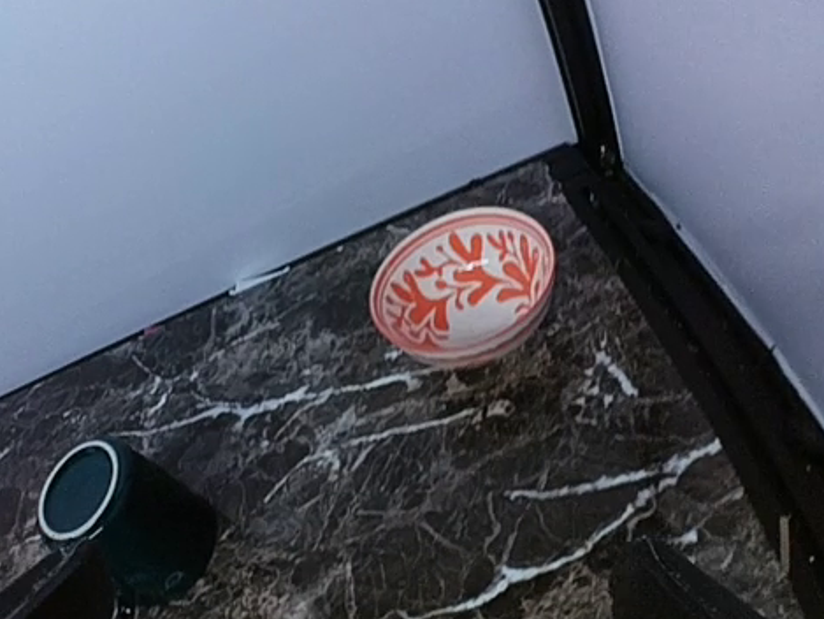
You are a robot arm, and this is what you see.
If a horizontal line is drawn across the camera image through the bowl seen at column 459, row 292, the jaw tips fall below it.
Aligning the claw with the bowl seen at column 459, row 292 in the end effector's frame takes 6 centimetres right and 9 centimetres down.
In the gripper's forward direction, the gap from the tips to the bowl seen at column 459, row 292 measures 29 centimetres.
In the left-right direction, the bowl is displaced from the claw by 6 centimetres right.
